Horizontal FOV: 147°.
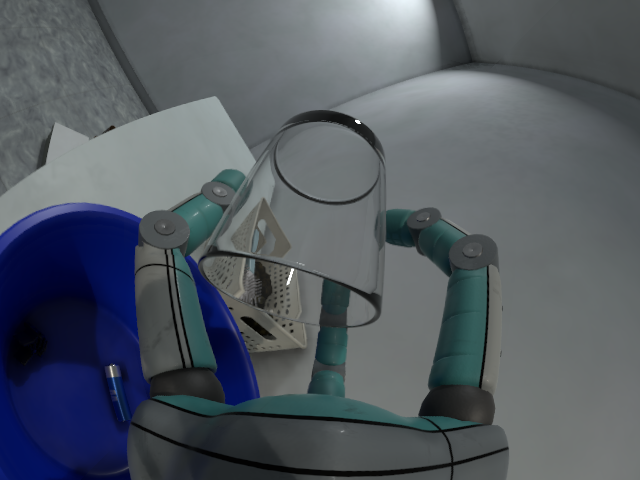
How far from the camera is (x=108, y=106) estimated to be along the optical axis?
0.97 m

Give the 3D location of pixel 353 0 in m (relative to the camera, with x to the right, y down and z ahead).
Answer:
(0.233, -1.667, 1.157)

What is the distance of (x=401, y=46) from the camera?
54.83 inches

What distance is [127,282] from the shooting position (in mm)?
166

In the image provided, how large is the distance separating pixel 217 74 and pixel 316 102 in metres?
0.74

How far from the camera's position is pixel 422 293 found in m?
0.35

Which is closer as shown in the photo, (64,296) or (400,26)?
(64,296)

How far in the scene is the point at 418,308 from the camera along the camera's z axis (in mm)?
334

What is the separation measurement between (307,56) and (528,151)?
5.015ft

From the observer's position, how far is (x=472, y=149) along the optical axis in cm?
56.0

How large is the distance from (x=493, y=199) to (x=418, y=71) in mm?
1700

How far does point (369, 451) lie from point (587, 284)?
0.42 meters

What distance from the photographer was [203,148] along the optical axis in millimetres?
539

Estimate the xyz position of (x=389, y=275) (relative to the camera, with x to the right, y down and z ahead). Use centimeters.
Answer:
(11.6, 5.9, 40.2)

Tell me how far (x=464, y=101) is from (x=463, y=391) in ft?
3.86

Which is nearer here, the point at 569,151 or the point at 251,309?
the point at 251,309

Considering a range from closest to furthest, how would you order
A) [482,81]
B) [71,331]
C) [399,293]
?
[71,331]
[399,293]
[482,81]

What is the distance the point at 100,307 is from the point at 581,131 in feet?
3.57

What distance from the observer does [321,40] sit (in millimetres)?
1332

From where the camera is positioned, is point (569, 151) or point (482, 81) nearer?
point (569, 151)

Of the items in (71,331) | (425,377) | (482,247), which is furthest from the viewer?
(425,377)

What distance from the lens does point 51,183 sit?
5.52 inches

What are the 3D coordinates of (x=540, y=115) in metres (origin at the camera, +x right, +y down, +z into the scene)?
(0.753, -0.425, 0.538)
